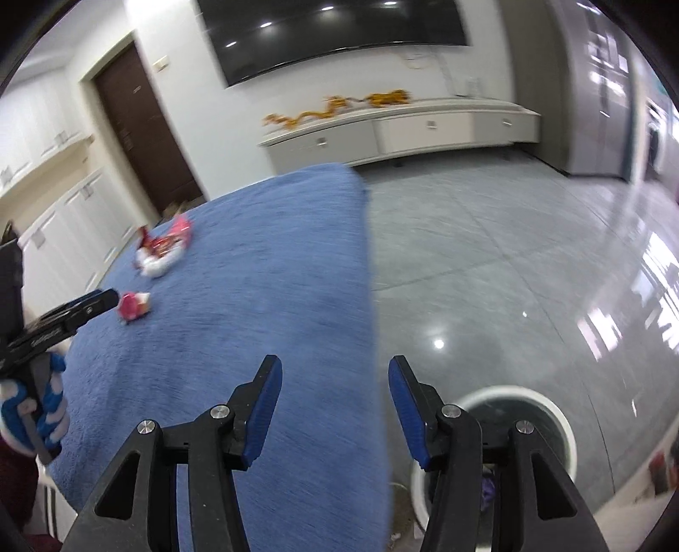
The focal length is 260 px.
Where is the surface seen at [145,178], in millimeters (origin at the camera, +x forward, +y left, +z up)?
(2001, 1998, 1234)

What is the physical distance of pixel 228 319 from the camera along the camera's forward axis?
0.236m

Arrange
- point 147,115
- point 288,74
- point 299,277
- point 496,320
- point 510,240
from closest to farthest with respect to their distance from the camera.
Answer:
point 299,277 → point 496,320 → point 510,240 → point 288,74 → point 147,115

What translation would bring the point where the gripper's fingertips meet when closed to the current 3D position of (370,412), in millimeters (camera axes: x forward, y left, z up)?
(24, -21, -37)

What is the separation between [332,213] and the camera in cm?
31.2

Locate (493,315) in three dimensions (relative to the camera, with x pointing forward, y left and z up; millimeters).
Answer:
(669, -468, -57)

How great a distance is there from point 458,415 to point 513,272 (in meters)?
0.895

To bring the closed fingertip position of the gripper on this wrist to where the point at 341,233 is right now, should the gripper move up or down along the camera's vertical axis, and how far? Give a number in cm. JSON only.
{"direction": "up", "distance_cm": 10.4}

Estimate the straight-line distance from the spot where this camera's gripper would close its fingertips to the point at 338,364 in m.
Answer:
0.048

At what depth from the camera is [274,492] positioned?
12.4cm

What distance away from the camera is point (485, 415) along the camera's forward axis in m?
0.325

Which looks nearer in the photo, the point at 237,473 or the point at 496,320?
the point at 237,473

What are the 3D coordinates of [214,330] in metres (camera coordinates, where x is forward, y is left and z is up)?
(0.231, 0.116, -0.033)

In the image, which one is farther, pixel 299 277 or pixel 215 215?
pixel 215 215

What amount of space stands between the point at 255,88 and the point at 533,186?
175.9cm

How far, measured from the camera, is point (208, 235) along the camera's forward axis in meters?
0.379

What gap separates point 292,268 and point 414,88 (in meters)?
1.720

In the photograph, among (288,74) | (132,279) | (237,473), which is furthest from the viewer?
(288,74)

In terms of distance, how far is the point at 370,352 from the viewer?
0.190 meters

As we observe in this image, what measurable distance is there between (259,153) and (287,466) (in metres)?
1.805

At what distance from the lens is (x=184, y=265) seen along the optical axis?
34.0 centimetres

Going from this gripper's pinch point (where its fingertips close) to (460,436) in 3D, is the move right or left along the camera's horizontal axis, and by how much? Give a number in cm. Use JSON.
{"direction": "right", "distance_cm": 3.7}

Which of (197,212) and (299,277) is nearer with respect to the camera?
(299,277)

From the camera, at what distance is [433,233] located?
38.58 inches

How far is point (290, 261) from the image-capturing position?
0.877ft

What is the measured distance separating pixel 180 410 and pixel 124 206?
290.3 cm

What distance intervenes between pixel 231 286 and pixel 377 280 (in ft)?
2.199
